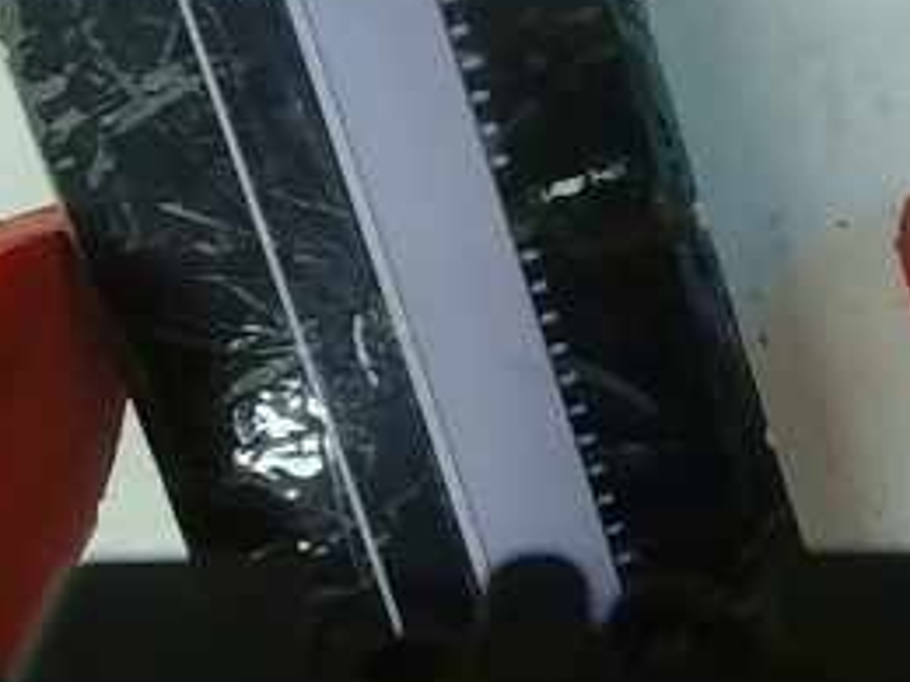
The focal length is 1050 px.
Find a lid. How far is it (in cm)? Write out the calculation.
Pixel: (372, 113)
Opposite edges: (90, 261), (658, 72)
Size in the image = √((658 − 90)² + (261 − 72)²) = 599 px
Real size ≈ 5.7 cm
Depth = focal length × real size / size in the image = 1050 × 5.7 / 599 = 10.0 cm
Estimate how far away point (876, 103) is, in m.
0.122
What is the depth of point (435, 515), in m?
0.099
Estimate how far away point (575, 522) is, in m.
0.099
